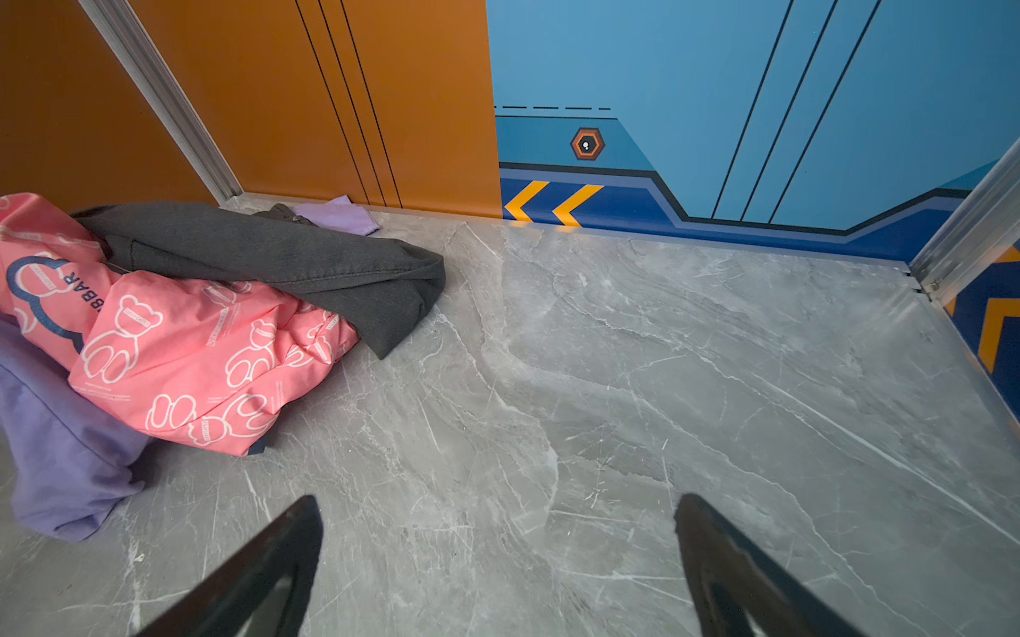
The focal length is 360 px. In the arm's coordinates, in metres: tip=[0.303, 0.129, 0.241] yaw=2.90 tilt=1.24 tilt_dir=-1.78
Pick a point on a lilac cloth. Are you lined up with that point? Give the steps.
Lilac cloth: at (76, 447)
Spot straight below the gripper: (526, 619)
Gap right in the picture ≈ -0.355 m
Gap up in the picture ≈ 0.099 m
Picture right, in the arm's axes = (cos(yaw), sin(yaw)) = (cos(2.90), sin(2.90)) = (-0.971, 0.239)
Picture up, in the arm's axes = (-sin(yaw), cos(yaw)) = (-0.239, -0.971)
Move = gap right * picture right + gap up * picture up = -0.355 * (-0.971, 0.239) + 0.099 * (-0.239, -0.971) = (0.321, -0.181) m
New position = tip + move = (0.303, 0.129) + (0.321, -0.181) = (0.624, -0.052) m
Length of the move = sqrt(0.321^2 + (-0.181)^2) = 0.369 m
Lined up (within 0.02 m)? 0.369 >= 0.02, so no
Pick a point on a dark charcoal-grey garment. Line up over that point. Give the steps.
Dark charcoal-grey garment: at (370, 280)
Spot straight below the gripper: (526, 619)
Gap right in the picture ≈ -0.154 m
Gap up in the picture ≈ 0.269 m
Picture right, in the arm's axes = (cos(yaw), sin(yaw)) = (cos(2.90), sin(2.90)) = (-0.971, 0.239)
Picture up, in the arm's axes = (-sin(yaw), cos(yaw)) = (-0.239, -0.971)
Move = gap right * picture right + gap up * picture up = -0.154 * (-0.971, 0.239) + 0.269 * (-0.239, -0.971) = (0.085, -0.298) m
New position = tip + move = (0.303, 0.129) + (0.085, -0.298) = (0.388, -0.169) m
Length of the move = sqrt(0.085^2 + (-0.298)^2) = 0.310 m
Lined up to begin with (within 0.02 m)? 0.310 >= 0.02, so no
